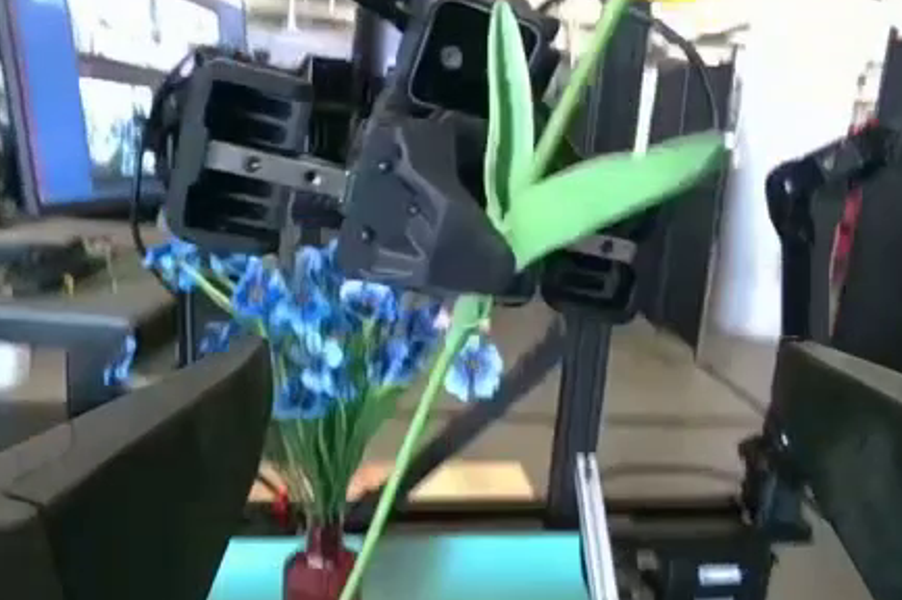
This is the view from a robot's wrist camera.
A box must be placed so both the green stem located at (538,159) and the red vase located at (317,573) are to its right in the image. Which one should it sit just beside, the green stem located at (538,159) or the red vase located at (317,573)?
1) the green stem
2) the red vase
2
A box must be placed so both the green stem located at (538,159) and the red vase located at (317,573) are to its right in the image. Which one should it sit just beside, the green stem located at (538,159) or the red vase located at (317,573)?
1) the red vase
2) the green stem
1
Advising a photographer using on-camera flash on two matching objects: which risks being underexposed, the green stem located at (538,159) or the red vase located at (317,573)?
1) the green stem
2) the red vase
2
